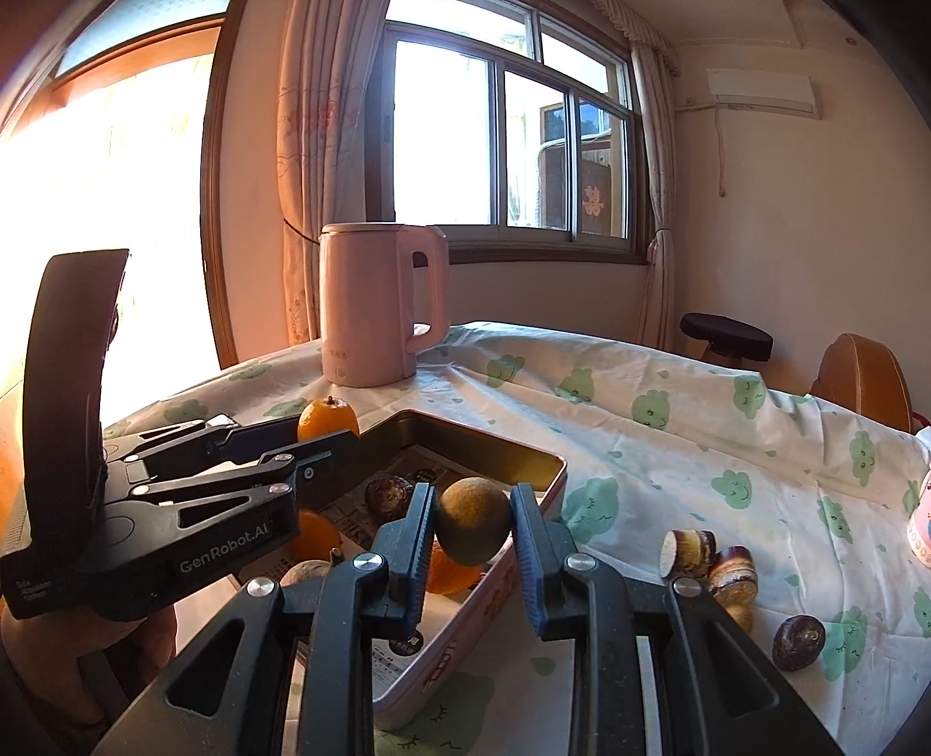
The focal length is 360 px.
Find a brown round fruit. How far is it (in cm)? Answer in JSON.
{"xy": [473, 510], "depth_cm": 10.5}
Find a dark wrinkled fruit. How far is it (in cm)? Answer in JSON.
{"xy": [389, 494], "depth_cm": 23.4}
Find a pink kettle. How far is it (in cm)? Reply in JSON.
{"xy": [373, 345], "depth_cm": 44.4}
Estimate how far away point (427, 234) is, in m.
0.40
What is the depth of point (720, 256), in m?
1.80
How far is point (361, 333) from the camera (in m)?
0.43
